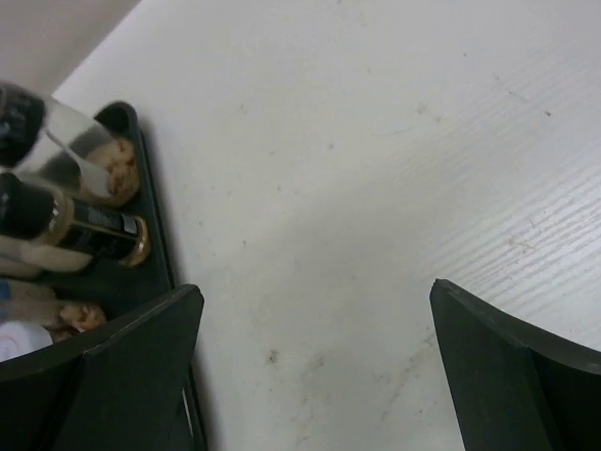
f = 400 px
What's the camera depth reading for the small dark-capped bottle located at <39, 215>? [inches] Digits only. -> 9.9
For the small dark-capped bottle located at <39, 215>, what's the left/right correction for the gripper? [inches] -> left 7.0
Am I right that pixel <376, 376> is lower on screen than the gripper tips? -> yes
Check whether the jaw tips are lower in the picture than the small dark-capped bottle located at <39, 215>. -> yes
